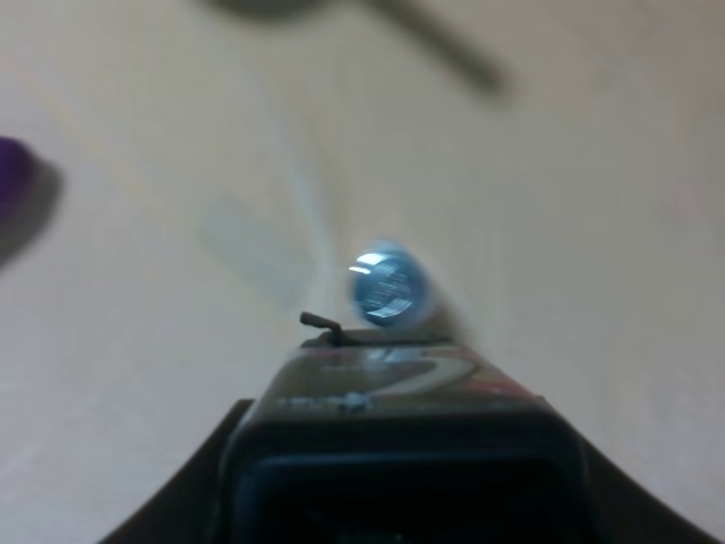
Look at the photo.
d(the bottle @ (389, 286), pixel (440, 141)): 11 cm
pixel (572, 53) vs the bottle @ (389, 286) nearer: The bottle @ (389, 286)
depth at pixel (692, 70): 35 cm
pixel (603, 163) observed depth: 35 cm
